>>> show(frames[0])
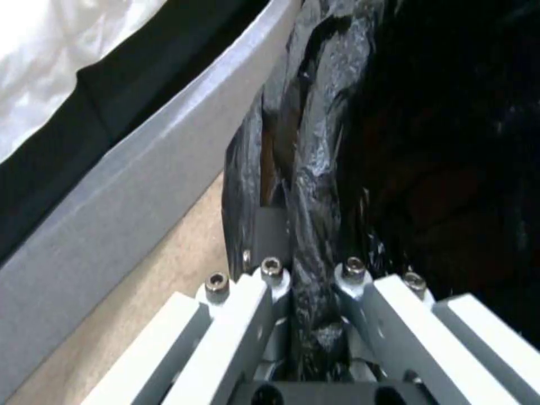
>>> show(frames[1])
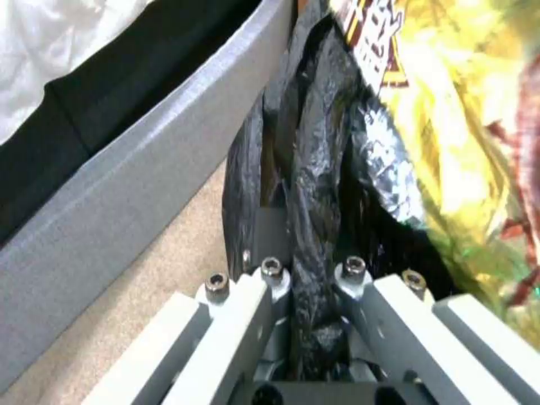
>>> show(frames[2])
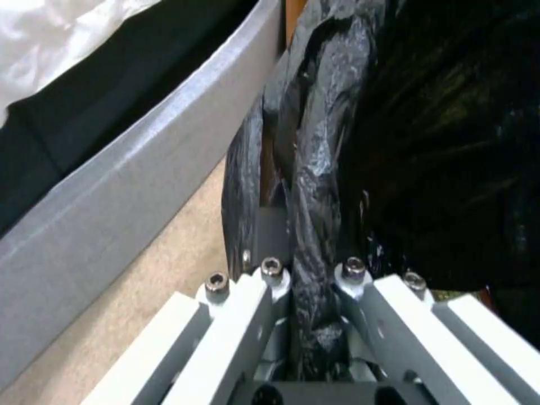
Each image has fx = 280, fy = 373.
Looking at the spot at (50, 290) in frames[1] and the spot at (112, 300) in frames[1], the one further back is the spot at (112, 300) in frames[1].
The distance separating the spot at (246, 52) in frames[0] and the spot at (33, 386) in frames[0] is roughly 24.1 inches.
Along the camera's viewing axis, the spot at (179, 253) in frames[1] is 22.4 inches out.
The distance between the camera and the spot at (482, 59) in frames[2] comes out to 6.5 inches.
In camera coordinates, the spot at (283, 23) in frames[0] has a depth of 29.1 inches.
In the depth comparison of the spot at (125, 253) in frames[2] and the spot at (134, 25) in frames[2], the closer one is the spot at (134, 25) in frames[2].
